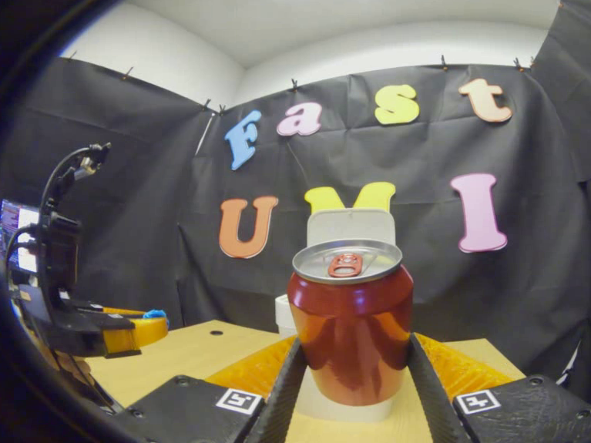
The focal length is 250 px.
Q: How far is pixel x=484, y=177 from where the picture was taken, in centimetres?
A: Approximately 62.7cm.
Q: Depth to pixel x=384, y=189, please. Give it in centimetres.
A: Approximately 82.5cm.
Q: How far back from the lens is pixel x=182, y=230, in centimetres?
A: Approximately 120.6cm.
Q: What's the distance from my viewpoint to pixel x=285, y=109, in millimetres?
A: Approximately 1172mm.
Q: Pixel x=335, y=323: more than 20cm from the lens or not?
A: No.
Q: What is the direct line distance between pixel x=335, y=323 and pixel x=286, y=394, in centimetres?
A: Approximately 4.5cm.
